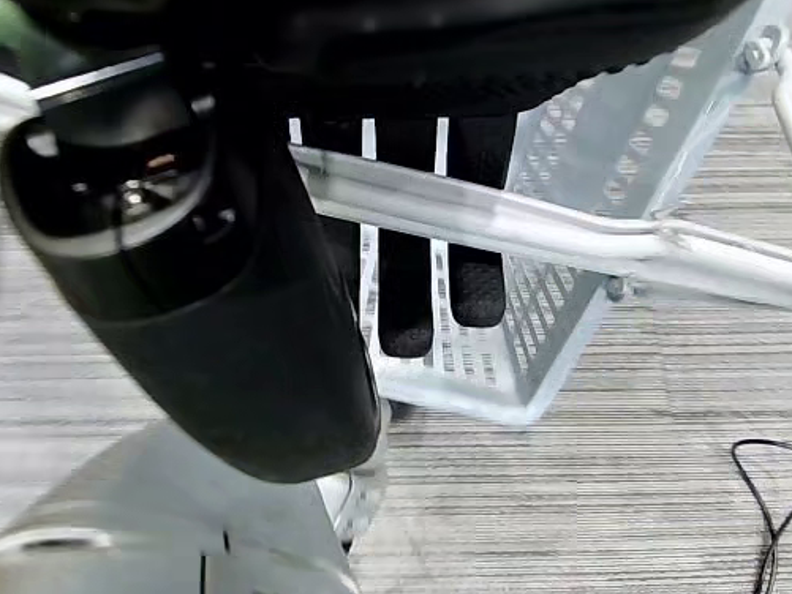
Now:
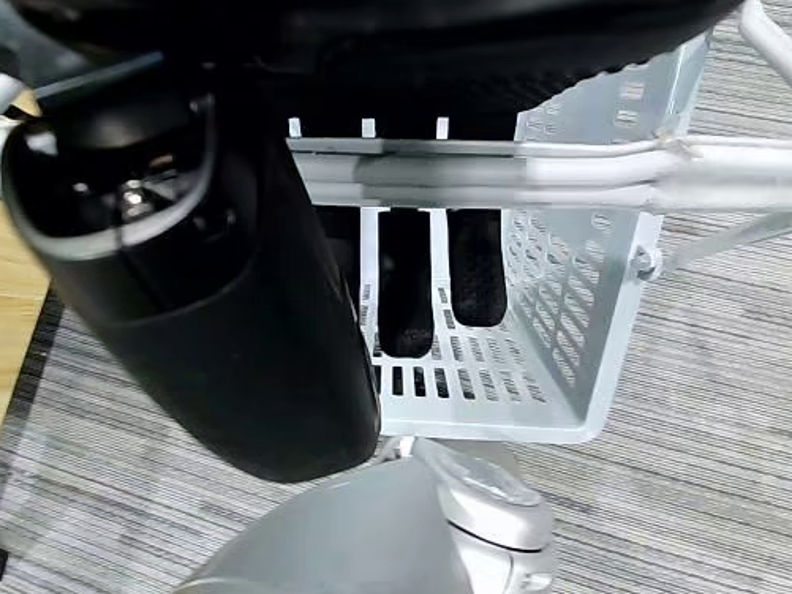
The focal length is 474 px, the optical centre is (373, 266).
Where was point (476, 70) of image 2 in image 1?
on the gripper
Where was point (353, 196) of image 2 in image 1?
moved
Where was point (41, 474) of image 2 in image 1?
out of view
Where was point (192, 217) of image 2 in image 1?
on the gripper
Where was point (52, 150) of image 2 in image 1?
on the gripper
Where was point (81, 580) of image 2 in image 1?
out of view
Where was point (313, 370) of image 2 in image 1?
on the gripper
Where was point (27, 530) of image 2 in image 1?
out of view
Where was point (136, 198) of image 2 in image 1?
on the gripper
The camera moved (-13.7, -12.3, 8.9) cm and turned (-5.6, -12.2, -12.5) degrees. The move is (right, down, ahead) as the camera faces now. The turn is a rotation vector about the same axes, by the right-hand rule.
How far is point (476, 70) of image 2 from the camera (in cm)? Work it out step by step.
Match in image 1: it moves with the camera, so can't triangulate
Depth by eye ≈ 6.3 cm
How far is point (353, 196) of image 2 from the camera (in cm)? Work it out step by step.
Match in image 1: it moved, so can't triangulate
Depth by eye ≈ 10.0 cm
